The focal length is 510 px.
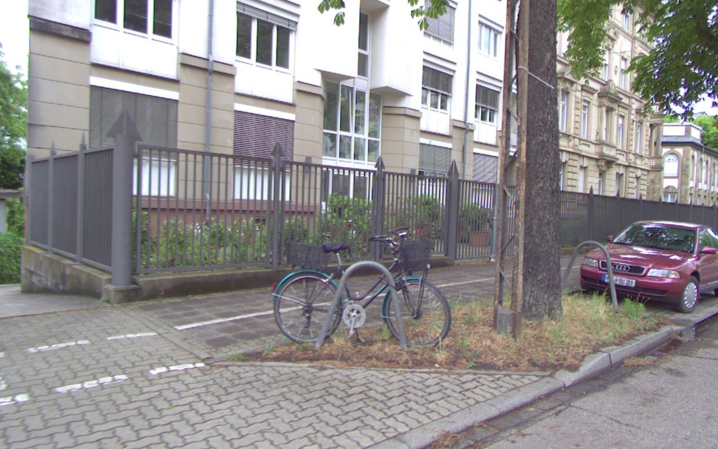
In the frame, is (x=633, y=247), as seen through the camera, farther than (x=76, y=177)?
Yes

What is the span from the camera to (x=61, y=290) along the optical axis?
8.41 meters

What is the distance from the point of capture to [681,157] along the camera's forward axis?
47.4 metres

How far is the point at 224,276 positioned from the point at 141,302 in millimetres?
1330

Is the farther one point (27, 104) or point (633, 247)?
point (27, 104)

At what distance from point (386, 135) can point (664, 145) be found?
3916cm

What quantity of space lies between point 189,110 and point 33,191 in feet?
14.2

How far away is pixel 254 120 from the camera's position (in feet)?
57.6

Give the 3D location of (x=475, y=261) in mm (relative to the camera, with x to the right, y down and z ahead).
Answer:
(2836, 866, 12475)

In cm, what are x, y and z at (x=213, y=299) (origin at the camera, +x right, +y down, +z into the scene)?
(-200, 99, 703)

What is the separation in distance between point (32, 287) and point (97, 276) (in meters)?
4.06

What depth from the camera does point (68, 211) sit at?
28.5ft

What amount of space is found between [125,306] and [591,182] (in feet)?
101

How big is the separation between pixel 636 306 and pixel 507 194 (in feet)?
13.2

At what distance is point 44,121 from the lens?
11.1 metres

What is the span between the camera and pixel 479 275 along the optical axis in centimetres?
1015

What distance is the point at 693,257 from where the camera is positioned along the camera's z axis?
8519mm

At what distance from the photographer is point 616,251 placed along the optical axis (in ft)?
29.0

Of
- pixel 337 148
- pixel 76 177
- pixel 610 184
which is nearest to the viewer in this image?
pixel 76 177

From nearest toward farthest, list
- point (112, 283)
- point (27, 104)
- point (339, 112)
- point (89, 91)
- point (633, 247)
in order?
point (112, 283) → point (633, 247) → point (27, 104) → point (89, 91) → point (339, 112)

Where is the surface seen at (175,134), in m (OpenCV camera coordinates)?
(-4.78, -2.26, 13.29)

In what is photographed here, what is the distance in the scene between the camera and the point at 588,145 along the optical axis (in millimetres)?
31244

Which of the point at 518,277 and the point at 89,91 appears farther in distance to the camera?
the point at 89,91
